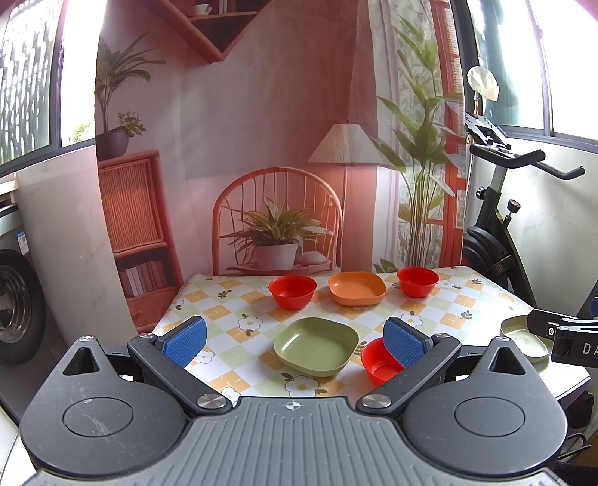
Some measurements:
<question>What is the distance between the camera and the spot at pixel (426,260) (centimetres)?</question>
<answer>I'd say 97.4 centimetres.</answer>
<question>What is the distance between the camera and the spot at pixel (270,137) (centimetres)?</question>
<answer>I'd say 74.5 centimetres.</answer>
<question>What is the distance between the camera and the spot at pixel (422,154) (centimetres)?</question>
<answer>I'd say 84.2 centimetres.</answer>
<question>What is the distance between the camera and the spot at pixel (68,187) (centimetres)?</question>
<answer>I'd say 90.3 centimetres.</answer>
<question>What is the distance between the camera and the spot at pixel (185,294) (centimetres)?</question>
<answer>I'd say 73.9 centimetres.</answer>
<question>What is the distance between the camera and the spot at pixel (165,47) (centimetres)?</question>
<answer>I'd say 57.6 centimetres.</answer>
